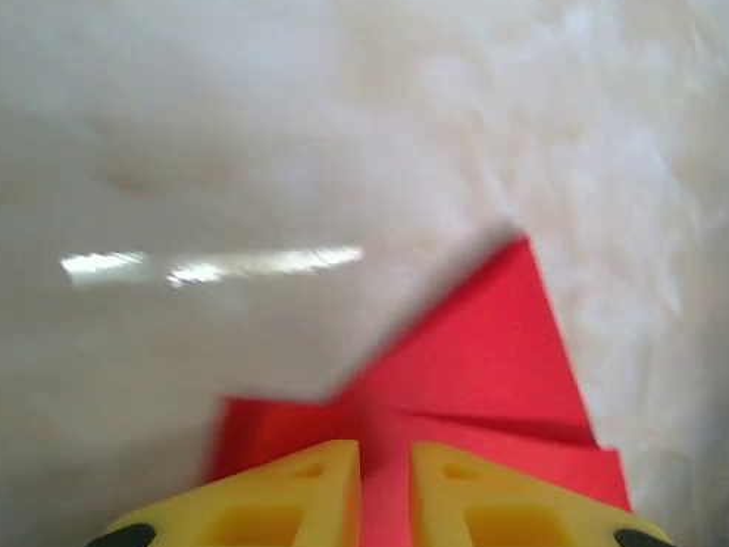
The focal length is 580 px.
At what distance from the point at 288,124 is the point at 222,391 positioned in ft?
0.133

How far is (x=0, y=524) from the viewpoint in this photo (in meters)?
0.069

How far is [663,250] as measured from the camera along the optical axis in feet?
0.513

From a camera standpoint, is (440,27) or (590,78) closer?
(440,27)

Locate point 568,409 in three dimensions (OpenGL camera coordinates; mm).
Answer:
(47, -32, -134)

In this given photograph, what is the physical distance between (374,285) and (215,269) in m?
0.028

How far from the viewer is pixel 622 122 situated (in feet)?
0.459

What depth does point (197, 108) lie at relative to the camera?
0.257 feet

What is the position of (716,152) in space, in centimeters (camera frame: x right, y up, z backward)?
(10.8, 3.7, -17.2)

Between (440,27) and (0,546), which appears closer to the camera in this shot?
(0,546)

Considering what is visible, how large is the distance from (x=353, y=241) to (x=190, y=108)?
33 mm

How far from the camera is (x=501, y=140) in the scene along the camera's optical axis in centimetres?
11.4

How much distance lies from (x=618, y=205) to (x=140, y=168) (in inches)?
4.46

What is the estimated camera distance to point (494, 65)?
0.112m

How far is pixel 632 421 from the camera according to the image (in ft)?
0.502

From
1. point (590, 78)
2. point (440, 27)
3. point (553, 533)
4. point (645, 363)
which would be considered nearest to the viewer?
point (553, 533)

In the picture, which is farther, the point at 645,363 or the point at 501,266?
the point at 645,363

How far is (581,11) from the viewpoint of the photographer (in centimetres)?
12.7

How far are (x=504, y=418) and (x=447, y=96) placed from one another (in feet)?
0.219

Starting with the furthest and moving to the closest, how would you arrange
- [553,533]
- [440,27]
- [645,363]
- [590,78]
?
[645,363], [590,78], [440,27], [553,533]

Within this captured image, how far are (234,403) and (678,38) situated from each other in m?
0.150

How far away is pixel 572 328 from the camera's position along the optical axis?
0.439ft

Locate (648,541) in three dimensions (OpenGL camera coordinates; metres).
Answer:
(0.030, -0.029, -0.061)
